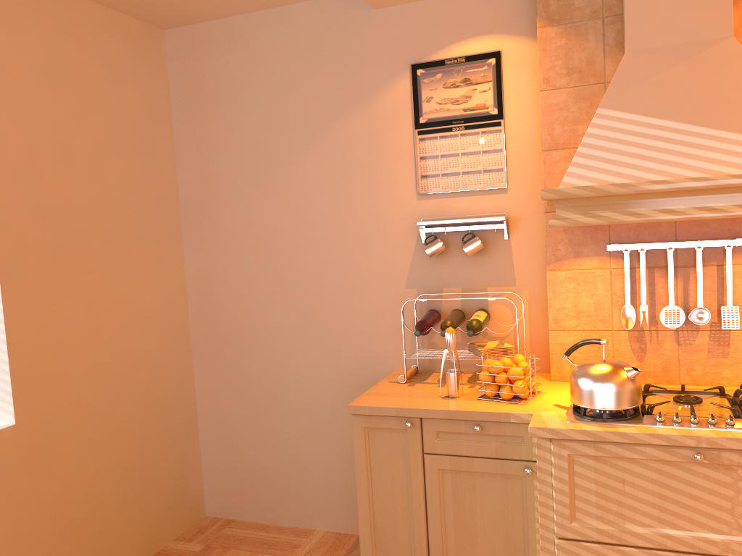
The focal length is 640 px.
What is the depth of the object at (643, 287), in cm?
254.7
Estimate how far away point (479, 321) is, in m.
2.79
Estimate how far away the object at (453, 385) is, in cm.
260.5
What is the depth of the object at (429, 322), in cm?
291.2
